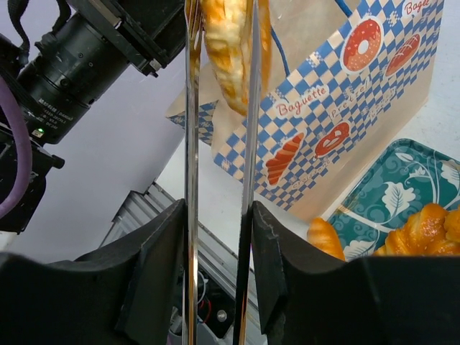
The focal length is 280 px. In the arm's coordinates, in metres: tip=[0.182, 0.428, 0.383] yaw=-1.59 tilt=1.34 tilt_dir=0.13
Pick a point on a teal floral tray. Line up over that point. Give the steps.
Teal floral tray: at (402, 201)
Where the gripper would land: (218, 207)
Offset right in the image ≈ 0.094 m
Offset up in the image ≈ 0.090 m
Image right, in the arm's axes = (cos(yaw), sin(yaw)) = (cos(-1.59), sin(-1.59)) = (-0.019, -1.000)
Image up, in the arm's axes = (-sin(yaw), cos(yaw)) = (1.000, -0.019)
Move = offset right * image right + offset up * image up = 0.094 * (-0.019, -1.000) + 0.090 * (1.000, -0.019) = (0.088, -0.096) m
New position = tip + move = (0.182, 0.428) + (0.088, -0.096) = (0.270, 0.332) m
Length of the move = sqrt(0.088^2 + (-0.096)^2) = 0.130 m
Already lined up (within 0.02 m)? 0.130 >= 0.02, so no
